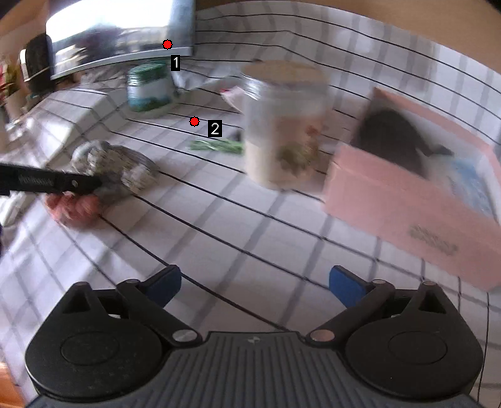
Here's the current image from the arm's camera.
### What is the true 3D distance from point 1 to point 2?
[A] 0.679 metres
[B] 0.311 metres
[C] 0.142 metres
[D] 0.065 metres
C

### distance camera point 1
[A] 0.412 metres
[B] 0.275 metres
B

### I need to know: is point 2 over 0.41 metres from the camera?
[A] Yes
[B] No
B

